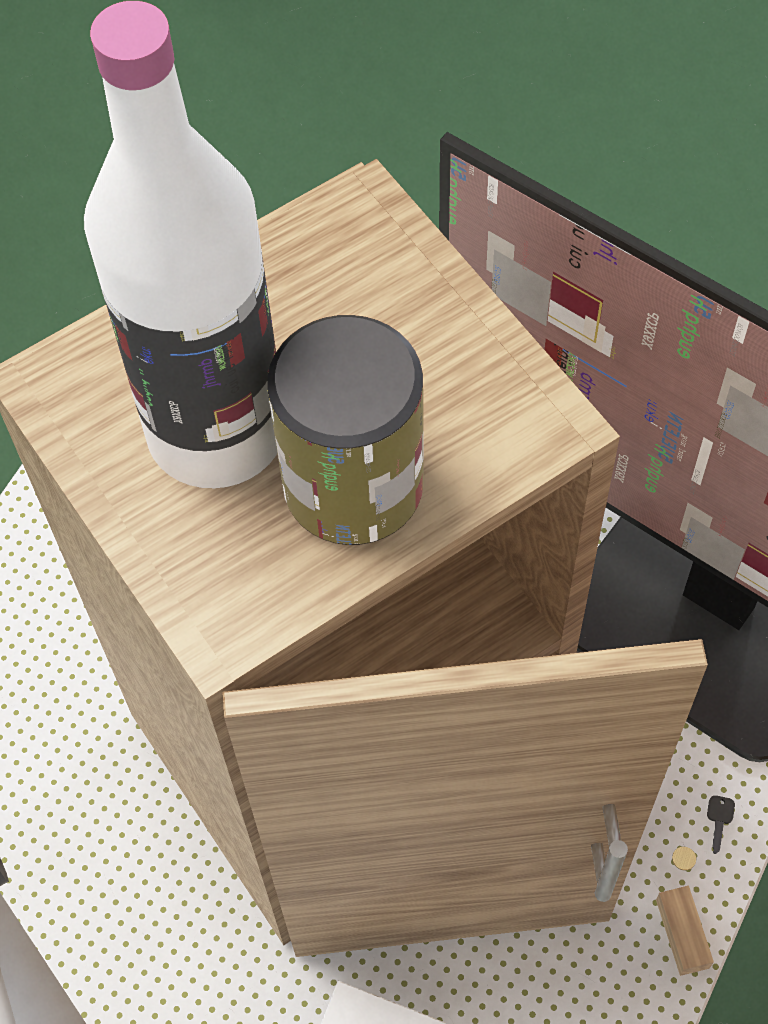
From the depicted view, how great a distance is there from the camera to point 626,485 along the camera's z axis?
132.3 cm

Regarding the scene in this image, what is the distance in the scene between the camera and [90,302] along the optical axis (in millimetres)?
2352

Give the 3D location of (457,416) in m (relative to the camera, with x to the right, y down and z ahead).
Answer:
(0.040, -0.052, 0.920)

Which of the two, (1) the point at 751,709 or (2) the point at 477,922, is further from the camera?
(1) the point at 751,709

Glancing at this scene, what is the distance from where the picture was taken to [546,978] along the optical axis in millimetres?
1296

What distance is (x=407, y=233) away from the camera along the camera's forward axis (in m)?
0.976

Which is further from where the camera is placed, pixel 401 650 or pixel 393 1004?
pixel 393 1004

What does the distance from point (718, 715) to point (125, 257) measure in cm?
79.9

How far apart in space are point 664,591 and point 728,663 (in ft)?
0.265

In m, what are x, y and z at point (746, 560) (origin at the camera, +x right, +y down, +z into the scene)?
(0.275, 0.037, 1.294)

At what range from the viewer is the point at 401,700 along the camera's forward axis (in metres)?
0.850

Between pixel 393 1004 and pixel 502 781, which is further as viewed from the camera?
pixel 393 1004

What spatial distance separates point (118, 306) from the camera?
0.771 meters

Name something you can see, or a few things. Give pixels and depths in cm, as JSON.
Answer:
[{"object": "coin", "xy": [684, 858], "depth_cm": 133.4}, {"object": "block", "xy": [684, 930], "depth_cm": 128.9}]

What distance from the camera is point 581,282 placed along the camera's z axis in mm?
1146

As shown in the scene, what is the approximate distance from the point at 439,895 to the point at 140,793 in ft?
0.982

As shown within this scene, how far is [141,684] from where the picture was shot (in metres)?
1.143

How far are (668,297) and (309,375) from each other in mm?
371
